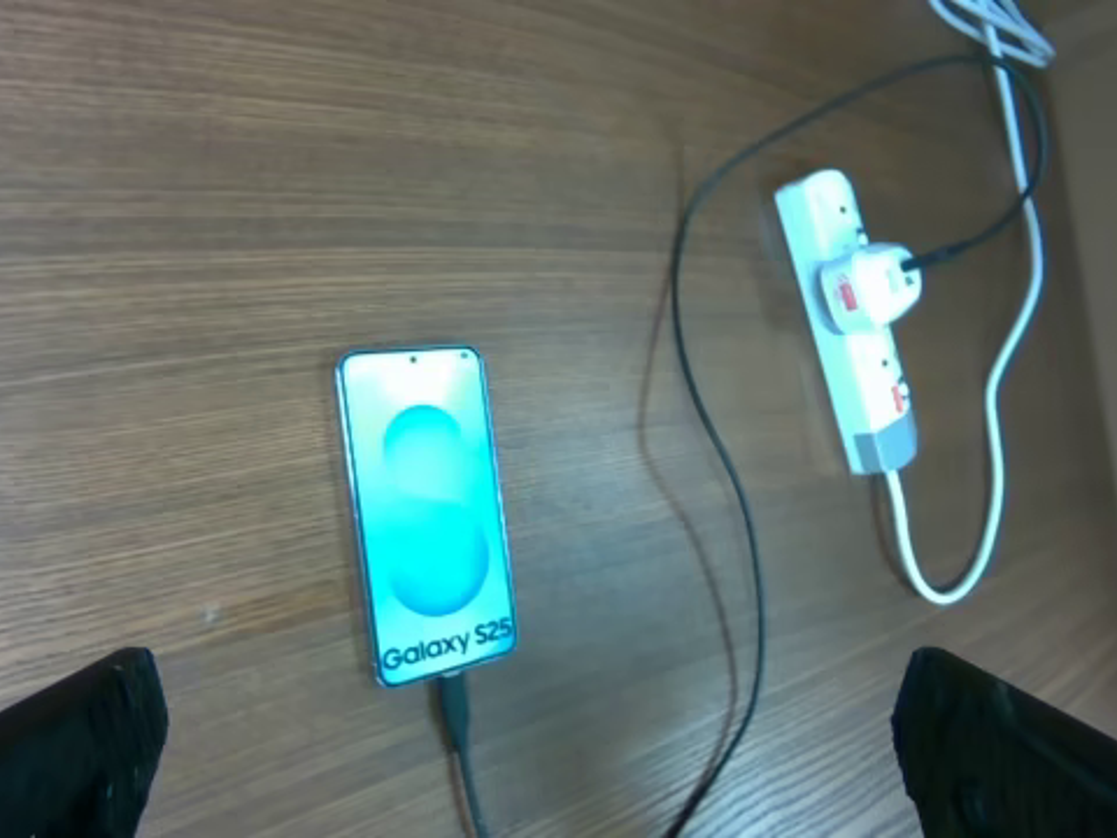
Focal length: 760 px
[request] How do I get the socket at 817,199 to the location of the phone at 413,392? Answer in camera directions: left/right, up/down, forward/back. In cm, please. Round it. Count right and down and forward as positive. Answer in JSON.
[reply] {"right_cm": -24, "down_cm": 13, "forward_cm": -15}
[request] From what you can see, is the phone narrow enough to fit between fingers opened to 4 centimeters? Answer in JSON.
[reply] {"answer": false}
